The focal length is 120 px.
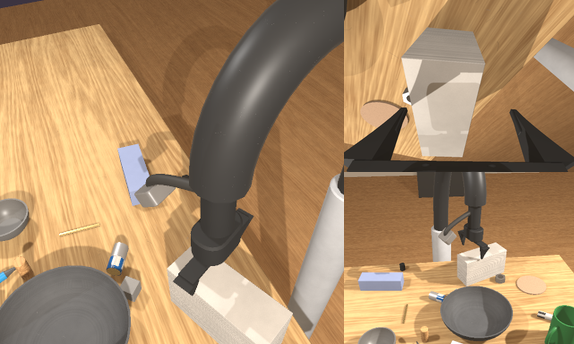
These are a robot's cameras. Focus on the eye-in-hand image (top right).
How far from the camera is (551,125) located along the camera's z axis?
71.74 inches

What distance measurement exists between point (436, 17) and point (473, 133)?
1.978 metres

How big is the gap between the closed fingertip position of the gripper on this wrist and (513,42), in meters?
0.131

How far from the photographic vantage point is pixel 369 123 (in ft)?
0.951

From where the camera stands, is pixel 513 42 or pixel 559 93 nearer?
pixel 513 42

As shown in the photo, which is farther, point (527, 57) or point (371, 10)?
point (527, 57)

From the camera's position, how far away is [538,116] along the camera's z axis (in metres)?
1.691

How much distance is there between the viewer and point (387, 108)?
25.2cm

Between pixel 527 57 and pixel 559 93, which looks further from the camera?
pixel 559 93

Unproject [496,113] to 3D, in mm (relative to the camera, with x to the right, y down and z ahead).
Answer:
(502, 364, 1636)

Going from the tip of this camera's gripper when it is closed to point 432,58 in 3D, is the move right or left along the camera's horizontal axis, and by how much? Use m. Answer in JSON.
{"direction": "left", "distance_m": 0.019}

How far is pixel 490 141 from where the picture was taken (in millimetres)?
2085

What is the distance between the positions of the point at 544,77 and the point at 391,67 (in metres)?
1.490

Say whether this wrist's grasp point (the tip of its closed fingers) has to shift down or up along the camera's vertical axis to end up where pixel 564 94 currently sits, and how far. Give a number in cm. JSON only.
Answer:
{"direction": "down", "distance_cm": 8.1}

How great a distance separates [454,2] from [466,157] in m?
2.770

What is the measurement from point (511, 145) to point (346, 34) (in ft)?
8.360

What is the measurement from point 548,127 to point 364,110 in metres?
2.310

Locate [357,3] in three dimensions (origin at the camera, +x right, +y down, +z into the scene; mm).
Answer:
(-121, -99, 146)

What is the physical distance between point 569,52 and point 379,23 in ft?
1.528

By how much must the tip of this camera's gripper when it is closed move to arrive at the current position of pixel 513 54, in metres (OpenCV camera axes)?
(0.084, -0.071, 0.070)

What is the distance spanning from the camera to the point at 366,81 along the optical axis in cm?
21.5

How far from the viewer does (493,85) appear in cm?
22.3

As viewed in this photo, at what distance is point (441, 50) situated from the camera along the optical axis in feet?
0.342

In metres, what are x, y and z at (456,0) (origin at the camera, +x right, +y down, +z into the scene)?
(-0.003, -0.101, 0.145)

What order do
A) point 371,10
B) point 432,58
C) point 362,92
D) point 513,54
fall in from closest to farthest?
point 432,58 → point 371,10 → point 513,54 → point 362,92

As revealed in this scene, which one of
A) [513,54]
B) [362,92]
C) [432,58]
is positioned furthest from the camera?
[362,92]

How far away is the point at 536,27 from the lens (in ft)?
0.536
